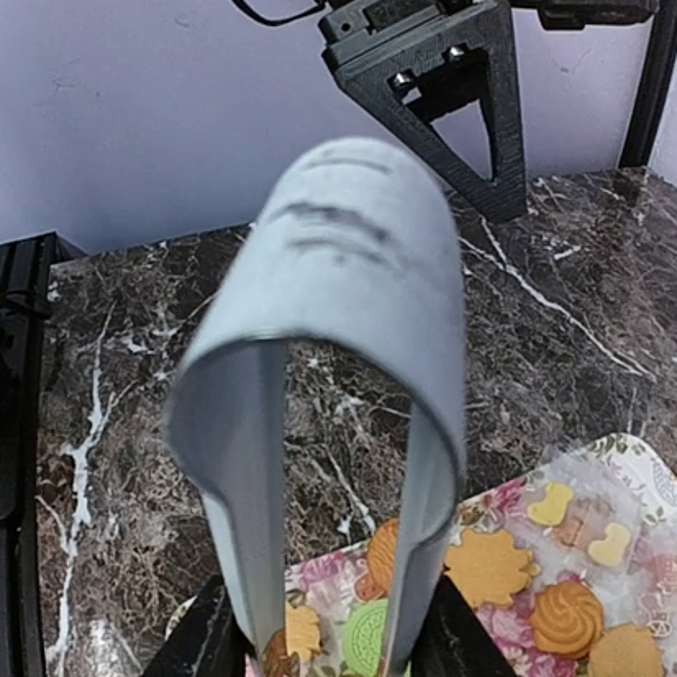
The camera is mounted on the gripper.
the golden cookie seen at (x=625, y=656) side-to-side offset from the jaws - right by 141 mm
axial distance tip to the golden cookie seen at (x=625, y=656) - 55 mm
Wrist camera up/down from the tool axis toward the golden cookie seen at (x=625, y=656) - down
